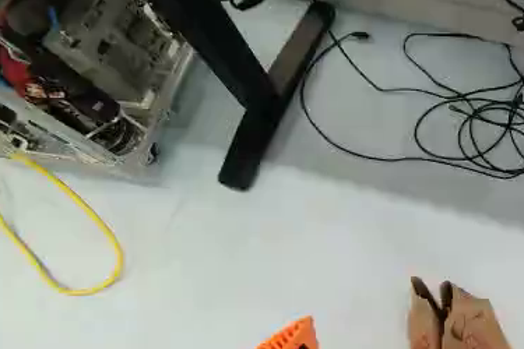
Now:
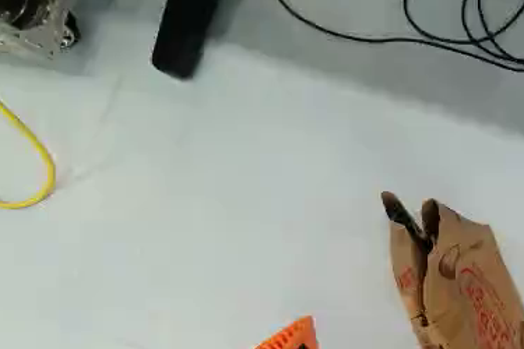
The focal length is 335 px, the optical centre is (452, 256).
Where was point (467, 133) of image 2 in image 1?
[466, 226]
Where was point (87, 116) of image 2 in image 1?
[158, 220]
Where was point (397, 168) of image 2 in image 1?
[410, 255]
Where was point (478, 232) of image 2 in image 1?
[480, 305]
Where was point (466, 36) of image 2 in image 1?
[462, 155]
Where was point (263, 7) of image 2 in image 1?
[308, 138]
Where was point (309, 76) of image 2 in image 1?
[341, 187]
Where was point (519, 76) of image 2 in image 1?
[504, 182]
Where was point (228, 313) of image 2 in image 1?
out of view
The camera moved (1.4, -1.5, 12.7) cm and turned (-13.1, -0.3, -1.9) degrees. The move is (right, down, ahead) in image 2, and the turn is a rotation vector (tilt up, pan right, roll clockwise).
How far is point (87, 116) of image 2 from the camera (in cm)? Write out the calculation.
Same point in image 1: (158, 220)
Lens distortion: too large to triangulate
Depth by eye ≈ 62.6 cm
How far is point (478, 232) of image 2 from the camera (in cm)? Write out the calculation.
Same point in image 1: (480, 305)
Lens distortion: small
With the camera's turn undone = (480, 305) rotated by (13.1, 0.3, 1.9) degrees = (481, 229)
Shift in x = 481 − 478 = 3 px, too small to triangulate
Depth by eye ≈ 51.2 cm
